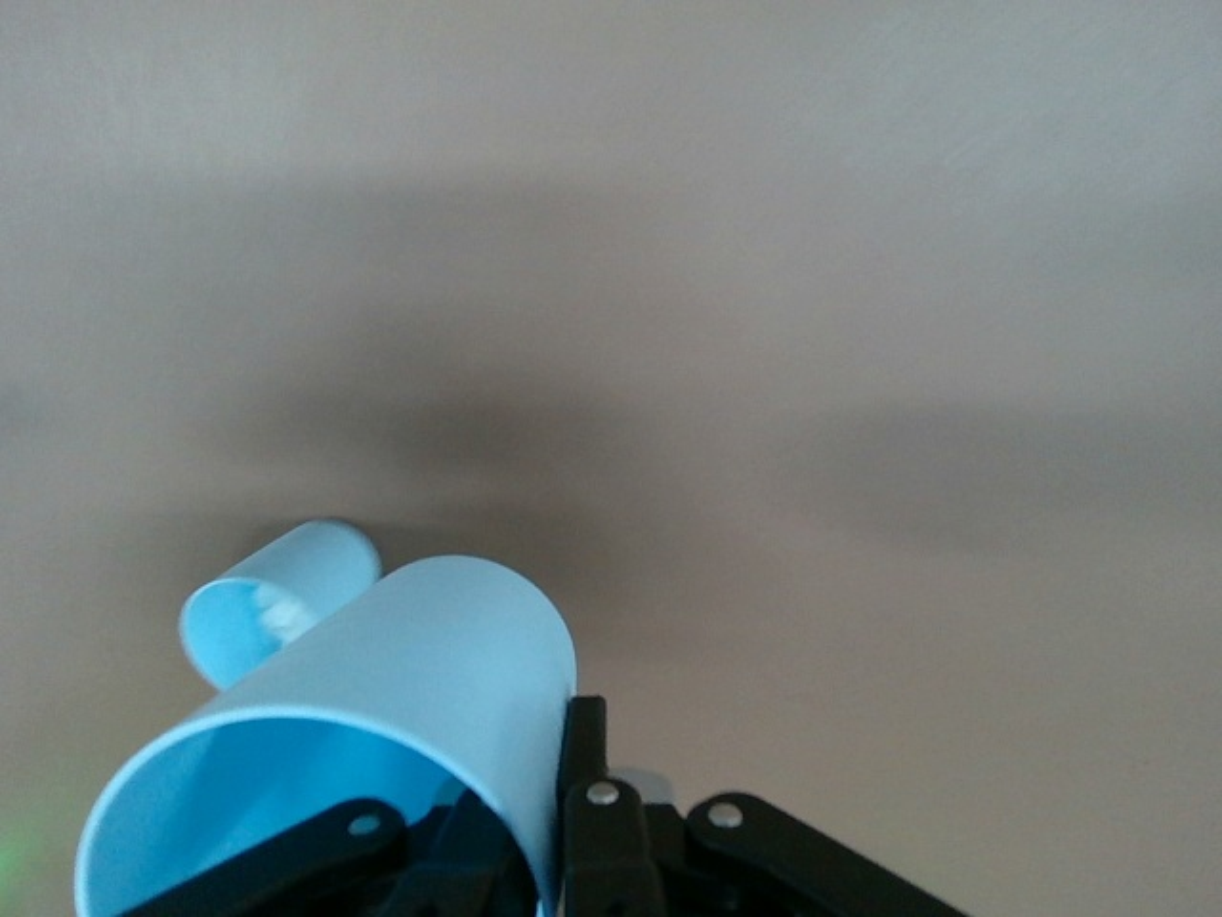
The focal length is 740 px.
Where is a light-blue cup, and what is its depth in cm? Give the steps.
Position in the image: (440, 679)
Edges: (159, 737), (562, 734)
Size in pixels = √((562 - 159)² + (737 - 734)²) = 403 px
Actual size ≈ 6.7 cm
Depth = focal length · actual size / size in pixels = 740 · 6.7 / 403 = 12.3 cm
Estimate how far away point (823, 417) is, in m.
0.367
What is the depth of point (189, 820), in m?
0.143
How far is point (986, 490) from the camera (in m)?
0.369
